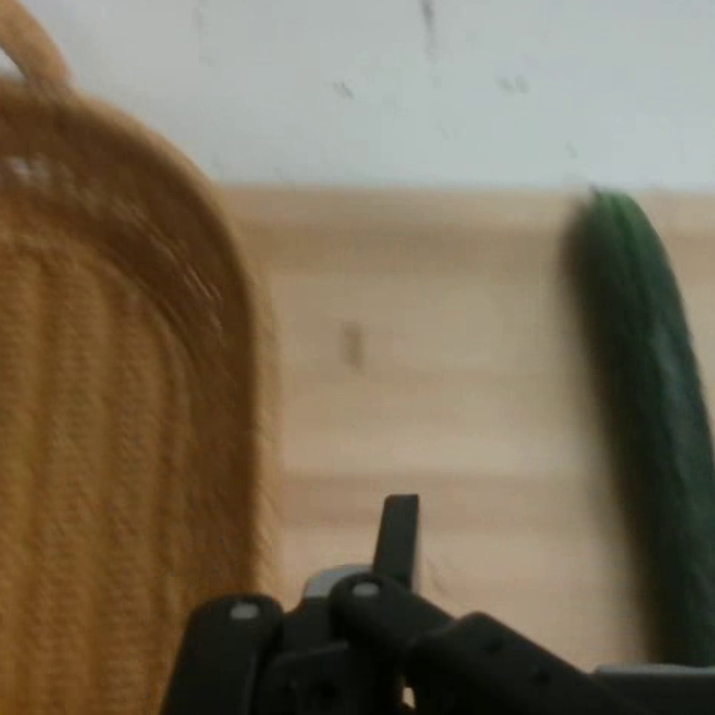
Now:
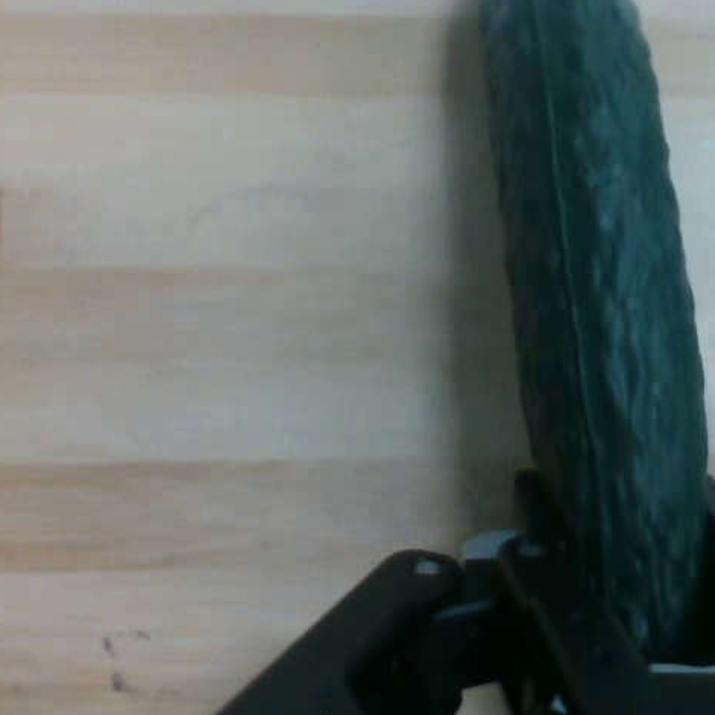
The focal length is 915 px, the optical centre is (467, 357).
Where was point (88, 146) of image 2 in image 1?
[409, 302]
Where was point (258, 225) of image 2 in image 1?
[502, 347]
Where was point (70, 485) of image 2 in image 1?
[413, 487]
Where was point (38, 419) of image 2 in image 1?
[394, 452]
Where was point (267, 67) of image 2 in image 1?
[504, 257]
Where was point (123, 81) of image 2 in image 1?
[426, 264]
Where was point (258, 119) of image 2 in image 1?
[500, 287]
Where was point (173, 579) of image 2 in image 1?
[468, 538]
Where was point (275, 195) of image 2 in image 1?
[511, 330]
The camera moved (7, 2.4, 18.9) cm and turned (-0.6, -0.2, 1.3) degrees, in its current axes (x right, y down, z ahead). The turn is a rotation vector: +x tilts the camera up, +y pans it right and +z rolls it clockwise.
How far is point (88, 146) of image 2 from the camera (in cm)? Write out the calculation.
Match in image 1: (409, 302)
Lens distortion: small
Corrected for the turn = (409, 302) rotated by (0.6, 0.2, -1.3) degrees = (411, 294)
Shift in x = 411 − 88 = 323 px
Pixels from centre = 411 − 467 = -56 px
Depth = (focal length × move right − pixels from centre × move ahead) ÷ shift = (915 × 7 − (-56) × 18.9) ÷ 323 = (6405 − (-1058.4)) ÷ 323 = 7463.4 ÷ 323 = 23.1 cm
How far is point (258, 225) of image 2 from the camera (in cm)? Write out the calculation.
Match in image 1: (502, 347)
Lens distortion: small
Corrected for the turn = (502, 347) rotated by (0.6, 0.2, -1.3) degrees = (505, 337)
Shift in x = 505 − 258 = 247 px
Pixels from centre = 505 − 467 = 38 px
Depth = (focal length × move right − pixels from centre × move ahead) ÷ shift = (915 × 7 − 38 × 18.9) ÷ 247 = (6405 − 718.2) ÷ 247 = 5686.8 ÷ 247 = 23.0 cm
